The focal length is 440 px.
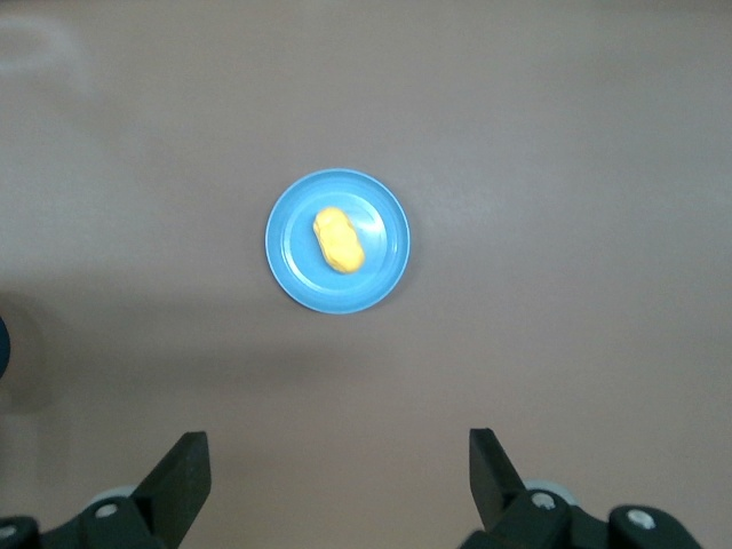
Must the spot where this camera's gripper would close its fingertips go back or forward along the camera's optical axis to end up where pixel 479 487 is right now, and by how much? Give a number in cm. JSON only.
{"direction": "back", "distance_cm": 2.9}

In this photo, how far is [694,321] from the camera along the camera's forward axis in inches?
25.31

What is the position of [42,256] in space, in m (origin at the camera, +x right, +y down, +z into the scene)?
(-0.463, -0.028, 0.622)

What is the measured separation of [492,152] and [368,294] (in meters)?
0.265

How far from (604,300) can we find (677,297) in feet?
0.356

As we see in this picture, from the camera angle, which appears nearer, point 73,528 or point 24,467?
point 73,528

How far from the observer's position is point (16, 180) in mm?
614

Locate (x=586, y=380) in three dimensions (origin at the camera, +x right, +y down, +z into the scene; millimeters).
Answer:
(320, 153, 647)

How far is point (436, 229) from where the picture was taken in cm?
62.9

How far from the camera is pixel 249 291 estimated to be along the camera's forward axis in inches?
24.84

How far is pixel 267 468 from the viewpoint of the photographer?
0.647 m

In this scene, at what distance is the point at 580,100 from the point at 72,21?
0.710 m

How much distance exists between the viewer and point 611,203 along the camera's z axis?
0.629m

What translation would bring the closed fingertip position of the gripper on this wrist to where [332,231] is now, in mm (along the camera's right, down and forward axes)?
(-36, -117, 408)

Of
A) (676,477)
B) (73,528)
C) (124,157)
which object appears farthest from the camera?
(676,477)

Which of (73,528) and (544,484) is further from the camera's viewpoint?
(544,484)

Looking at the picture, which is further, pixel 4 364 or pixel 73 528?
pixel 4 364

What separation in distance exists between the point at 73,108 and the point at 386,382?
0.584 meters

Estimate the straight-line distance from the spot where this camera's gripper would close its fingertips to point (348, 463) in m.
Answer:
0.532

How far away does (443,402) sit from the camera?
0.646 metres

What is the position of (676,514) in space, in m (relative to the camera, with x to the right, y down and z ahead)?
(0.465, 0.360, 0.663)

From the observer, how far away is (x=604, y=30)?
612 millimetres

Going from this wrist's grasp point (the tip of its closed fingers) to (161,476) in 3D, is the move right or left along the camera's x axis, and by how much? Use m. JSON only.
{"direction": "left", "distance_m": 0.045}

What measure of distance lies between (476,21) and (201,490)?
66.2cm

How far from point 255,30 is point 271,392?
1.672 feet

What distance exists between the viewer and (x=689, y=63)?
0.616 m

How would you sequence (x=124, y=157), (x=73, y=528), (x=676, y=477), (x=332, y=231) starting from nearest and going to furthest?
(x=73, y=528), (x=332, y=231), (x=124, y=157), (x=676, y=477)
